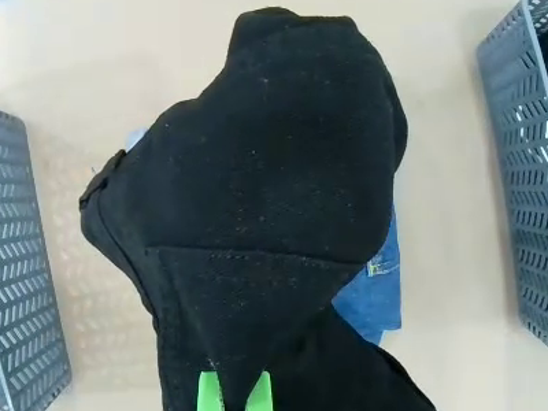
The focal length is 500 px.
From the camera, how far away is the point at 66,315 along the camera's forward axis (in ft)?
1.457

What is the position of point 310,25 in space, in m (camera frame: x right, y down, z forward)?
(0.012, -0.055, 0.144)

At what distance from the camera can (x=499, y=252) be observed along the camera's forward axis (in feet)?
1.420

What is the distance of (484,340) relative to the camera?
1.429 feet

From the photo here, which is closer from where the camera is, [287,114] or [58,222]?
[287,114]

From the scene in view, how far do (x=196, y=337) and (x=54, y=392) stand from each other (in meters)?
0.348

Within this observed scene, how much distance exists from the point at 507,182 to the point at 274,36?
34.7 cm

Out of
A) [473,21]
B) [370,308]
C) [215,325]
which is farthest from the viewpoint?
[473,21]

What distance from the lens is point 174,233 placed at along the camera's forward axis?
0.142m

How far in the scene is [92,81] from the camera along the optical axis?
436 mm

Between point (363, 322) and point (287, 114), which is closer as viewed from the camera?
point (287, 114)

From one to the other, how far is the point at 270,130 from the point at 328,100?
0.019 meters

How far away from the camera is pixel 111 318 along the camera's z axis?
1.450 ft

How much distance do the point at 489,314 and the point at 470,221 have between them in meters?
0.091

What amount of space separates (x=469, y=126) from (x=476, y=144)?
0.017 meters

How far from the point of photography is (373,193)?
0.454ft

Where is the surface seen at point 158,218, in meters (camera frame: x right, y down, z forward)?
(-0.035, 0.004, 0.146)

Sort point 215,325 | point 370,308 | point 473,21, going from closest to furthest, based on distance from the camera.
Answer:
1. point 215,325
2. point 370,308
3. point 473,21

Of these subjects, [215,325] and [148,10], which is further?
[148,10]

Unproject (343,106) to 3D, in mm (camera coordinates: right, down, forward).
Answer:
(20, -28, 139)

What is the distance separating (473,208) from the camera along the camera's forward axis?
1.417 ft

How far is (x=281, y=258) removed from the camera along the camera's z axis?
0.135 meters

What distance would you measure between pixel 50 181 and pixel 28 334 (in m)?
0.149
